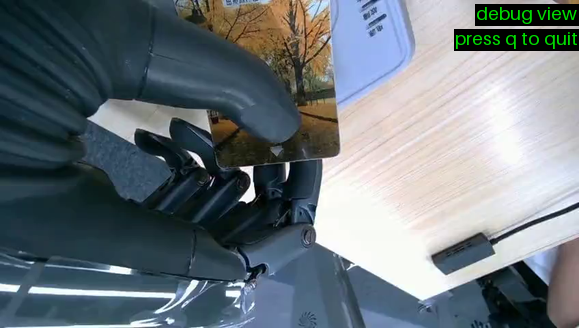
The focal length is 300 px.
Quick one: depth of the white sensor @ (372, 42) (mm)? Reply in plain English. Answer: Looks like 137 mm.
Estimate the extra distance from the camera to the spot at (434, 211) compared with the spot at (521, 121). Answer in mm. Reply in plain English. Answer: 85 mm, approximately.
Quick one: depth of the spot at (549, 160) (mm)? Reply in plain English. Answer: The camera is 297 mm from the spot at (549, 160).
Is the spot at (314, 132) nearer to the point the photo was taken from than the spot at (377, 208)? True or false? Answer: True.
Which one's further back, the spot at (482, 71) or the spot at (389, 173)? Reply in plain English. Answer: Probably the spot at (389, 173).
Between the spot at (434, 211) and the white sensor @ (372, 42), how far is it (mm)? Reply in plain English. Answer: roughly 249 mm
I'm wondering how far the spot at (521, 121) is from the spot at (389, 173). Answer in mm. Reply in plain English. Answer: ~114 mm
